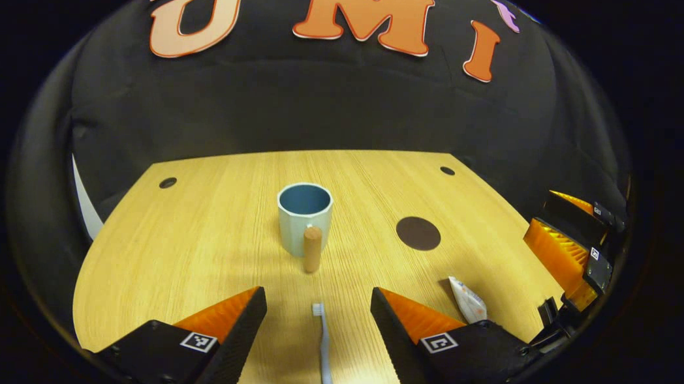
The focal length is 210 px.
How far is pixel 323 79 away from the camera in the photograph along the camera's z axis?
1.857 feet

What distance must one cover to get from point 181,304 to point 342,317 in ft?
0.783

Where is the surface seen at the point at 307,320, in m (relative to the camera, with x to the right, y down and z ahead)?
(-0.040, 0.190, 0.222)

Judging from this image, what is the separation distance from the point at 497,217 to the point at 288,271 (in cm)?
55.6

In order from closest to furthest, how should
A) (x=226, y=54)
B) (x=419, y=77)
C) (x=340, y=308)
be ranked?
1. (x=340, y=308)
2. (x=226, y=54)
3. (x=419, y=77)

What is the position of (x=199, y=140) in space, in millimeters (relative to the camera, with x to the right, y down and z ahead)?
(-471, -205, 562)

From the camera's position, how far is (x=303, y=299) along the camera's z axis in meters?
0.252

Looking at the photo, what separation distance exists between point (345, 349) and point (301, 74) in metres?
0.734

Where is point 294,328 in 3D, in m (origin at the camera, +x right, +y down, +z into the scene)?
(-0.055, 0.199, 0.208)

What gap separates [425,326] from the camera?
8.7cm

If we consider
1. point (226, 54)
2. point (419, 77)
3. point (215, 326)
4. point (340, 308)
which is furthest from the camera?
point (419, 77)

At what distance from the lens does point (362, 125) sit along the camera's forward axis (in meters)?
0.683

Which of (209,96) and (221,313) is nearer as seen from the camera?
(221,313)

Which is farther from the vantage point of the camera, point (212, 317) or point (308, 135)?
point (308, 135)

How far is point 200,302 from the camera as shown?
0.676 ft

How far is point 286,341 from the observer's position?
18.9 cm

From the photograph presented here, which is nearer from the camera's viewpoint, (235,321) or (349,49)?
(235,321)

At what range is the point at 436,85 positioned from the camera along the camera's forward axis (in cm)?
60.9

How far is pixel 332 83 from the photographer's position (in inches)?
22.80

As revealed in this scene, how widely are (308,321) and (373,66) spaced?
752 millimetres

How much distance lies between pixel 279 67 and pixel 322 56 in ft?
0.452

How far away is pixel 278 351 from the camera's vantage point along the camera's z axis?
0.173 meters
